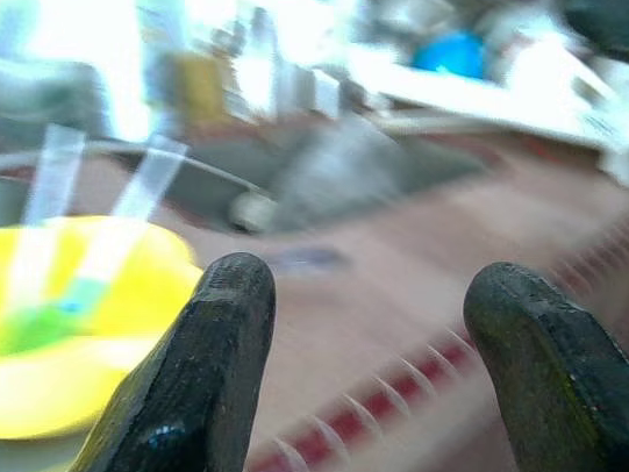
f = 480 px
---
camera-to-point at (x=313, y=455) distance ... 20.0 centimetres
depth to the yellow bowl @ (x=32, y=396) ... 16.3 centimetres
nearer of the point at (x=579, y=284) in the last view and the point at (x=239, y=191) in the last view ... the point at (x=579, y=284) in the last view
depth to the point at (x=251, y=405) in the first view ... 8.3 centimetres
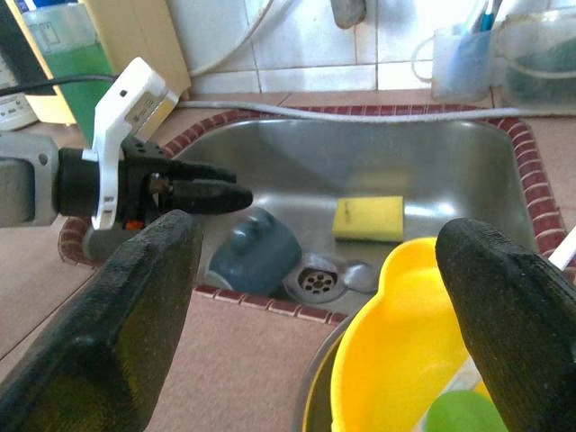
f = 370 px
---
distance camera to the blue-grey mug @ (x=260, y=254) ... 41.9 centimetres
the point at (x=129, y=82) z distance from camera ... 22.6 centimetres
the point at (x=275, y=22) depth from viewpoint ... 52.9 centimetres
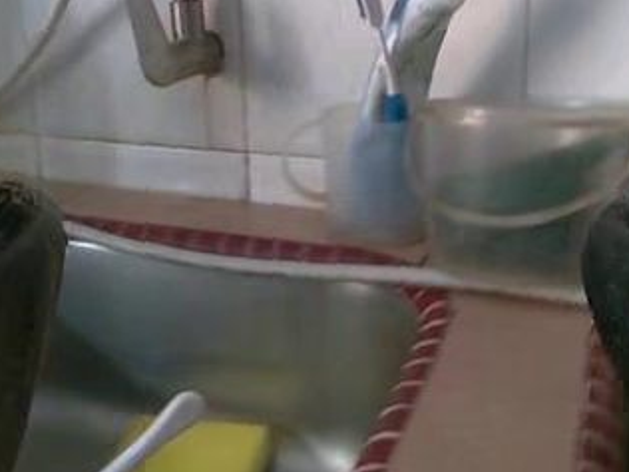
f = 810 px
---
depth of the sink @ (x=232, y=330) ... 51.8 centimetres
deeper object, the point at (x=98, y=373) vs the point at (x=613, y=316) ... the point at (x=98, y=373)
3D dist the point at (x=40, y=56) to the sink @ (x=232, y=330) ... 27.4 centimetres
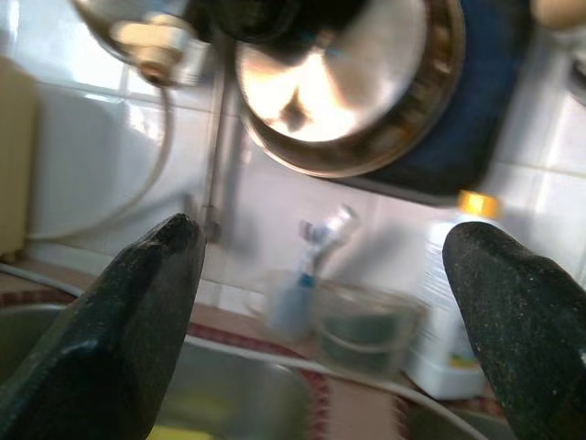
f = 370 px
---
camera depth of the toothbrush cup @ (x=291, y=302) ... 45.6 centimetres
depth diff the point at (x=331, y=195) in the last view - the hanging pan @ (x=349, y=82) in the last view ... 10.2 centimetres
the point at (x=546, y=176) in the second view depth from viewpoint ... 29.6 centimetres
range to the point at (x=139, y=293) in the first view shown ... 21.7 centimetres
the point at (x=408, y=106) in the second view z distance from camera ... 46.3 centimetres
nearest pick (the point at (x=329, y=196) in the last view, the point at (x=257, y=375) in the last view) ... the point at (x=257, y=375) in the last view
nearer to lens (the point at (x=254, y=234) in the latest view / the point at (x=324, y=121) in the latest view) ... the point at (x=324, y=121) in the latest view
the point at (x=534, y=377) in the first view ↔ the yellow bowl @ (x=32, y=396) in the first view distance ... 16.4 centimetres
